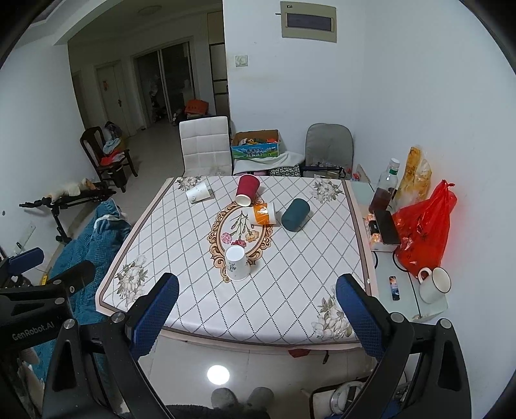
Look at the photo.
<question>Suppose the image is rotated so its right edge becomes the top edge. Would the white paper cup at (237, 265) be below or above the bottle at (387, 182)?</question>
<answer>Below</answer>
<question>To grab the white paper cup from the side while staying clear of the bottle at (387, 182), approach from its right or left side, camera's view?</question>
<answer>Left</answer>
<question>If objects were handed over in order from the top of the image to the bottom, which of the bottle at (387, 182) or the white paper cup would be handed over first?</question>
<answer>The bottle</answer>
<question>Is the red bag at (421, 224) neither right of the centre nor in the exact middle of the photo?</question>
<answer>No</answer>
